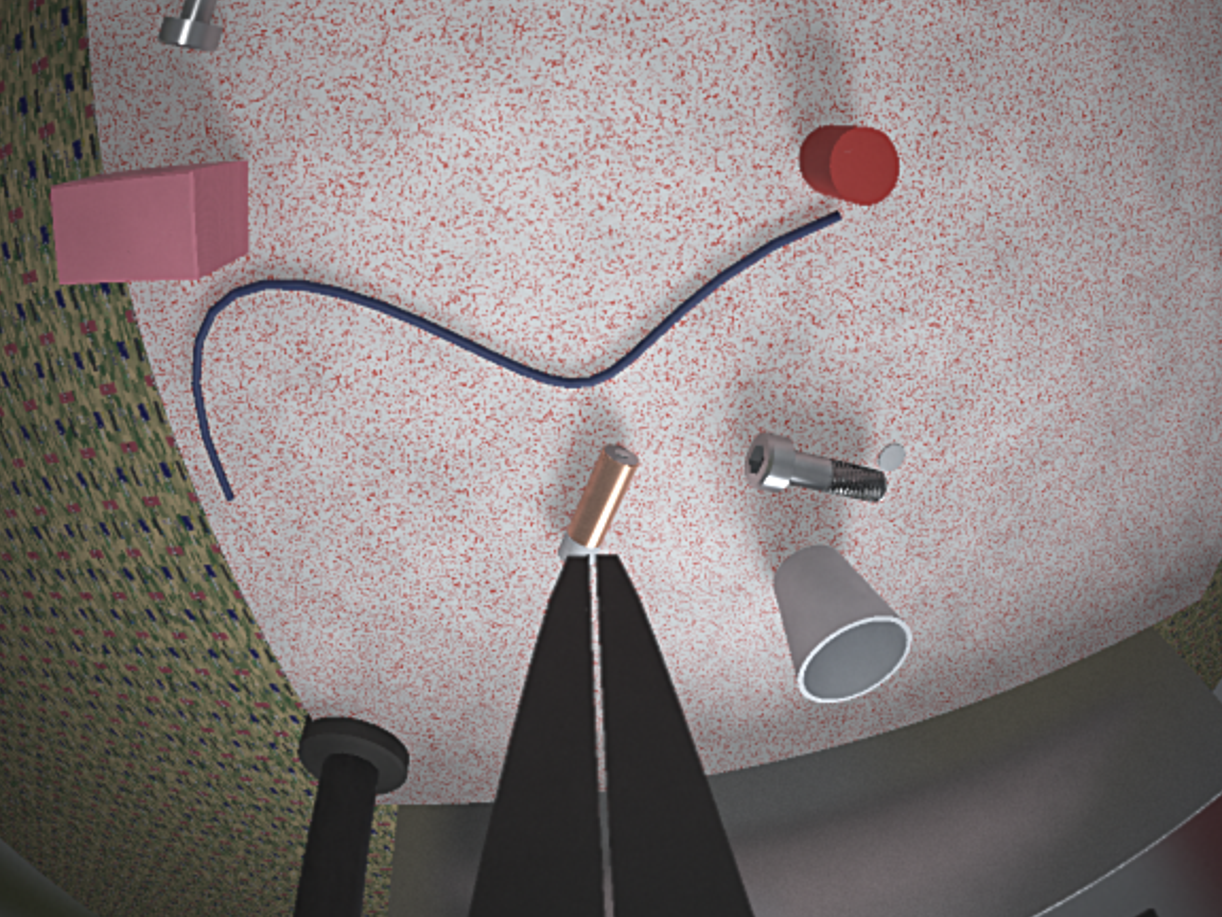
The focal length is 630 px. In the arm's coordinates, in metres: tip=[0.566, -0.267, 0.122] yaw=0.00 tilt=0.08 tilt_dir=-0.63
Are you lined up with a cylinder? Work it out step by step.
Cylinder: at (849, 164)
Going straight down, the gripper lands at: (558, 311)
Gap right in the image ≈ 0.126 m
Gap up in the image ≈ 0.074 m
Image right, in the arm's axes = (cos(yaw), sin(yaw)) = (cos(0.00), sin(0.00)) = (1.000, 0.000)
Image up, in the arm's axes = (-sin(yaw), cos(yaw)) = (0.000, 1.000)
Move = gap right × image right + gap up × image up = 0.126 × (1.000, 0.000) + 0.074 × (0.000, 1.000) = (0.126, 0.074) m
Goal = tip + move = (0.566, -0.267) + (0.126, 0.074) = (0.692, -0.193) m
Length of the move = √(0.126² + 0.074²) = 0.146 m
Lined up (within 0.02 m)? 0.146 ≥ 0.02, so no
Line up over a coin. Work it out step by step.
Coin: at (892, 457)
Going straight down, the gripper lands at: (558, 311)
Gap right in the image ≈ 0.195 m
Gap up in the image ≈ -0.096 m
Image right, in the arm's axes = (cos(yaw), sin(yaw)) = (cos(0.00), sin(0.00)) = (1.000, 0.000)
Image up, in the arm's axes = (-sin(yaw), cos(yaw)) = (0.000, 1.000)
Move = gap right × image right + gap up × image up = 0.195 × (1.000, 0.000) + (-0.096) × (0.000, 1.000) = (0.195, -0.096) m
Goal = tip + move = (0.566, -0.267) + (0.195, -0.096) = (0.761, -0.363) m
Length of the move = √(0.195² + (-0.096)²) = 0.217 m
Lined up before the move (within 0.02 m)? 0.217 ≥ 0.02, so no
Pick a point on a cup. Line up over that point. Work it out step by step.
Cup: at (828, 610)
Going straight down, the gripper lands at: (558, 311)
Gap right in the image ≈ 0.136 m
Gap up in the image ≈ -0.154 m
Image right, in the arm's axes = (cos(yaw), sin(yaw)) = (cos(0.00), sin(0.00)) = (1.000, 0.000)
Image up, in the arm's axes = (-sin(yaw), cos(yaw)) = (0.000, 1.000)
Move = gap right × image right + gap up × image up = 0.136 × (1.000, 0.000) + (-0.154) × (0.000, 1.000) = (0.136, -0.154) m
Goal = tip + move = (0.566, -0.267) + (0.136, -0.154) = (0.702, -0.421) m
Length of the move = √(0.136² + (-0.154)²) = 0.205 m
Lined up before the move (within 0.02 m)? 0.205 ≥ 0.02, so no
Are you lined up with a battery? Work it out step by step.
Battery: at (599, 502)
Going straight down, the gripper lands at: (558, 311)
Gap right in the image ≈ 0.016 m
Gap up in the image ≈ -0.096 m
Image right, in the arm's axes = (cos(yaw), sin(yaw)) = (cos(0.00), sin(0.00)) = (1.000, 0.000)
Image up, in the arm's axes = (-sin(yaw), cos(yaw)) = (0.000, 1.000)
Move = gap right × image right + gap up × image up = 0.016 × (1.000, 0.000) + (-0.096) × (0.000, 1.000) = (0.016, -0.096) m
Goal = tip + move = (0.566, -0.267) + (0.016, -0.096) = (0.582, -0.363) m
Length of the move = √(0.016² + (-0.096)²) = 0.097 m
Lined up (within 0.02 m)? 0.097 ≥ 0.02, so no
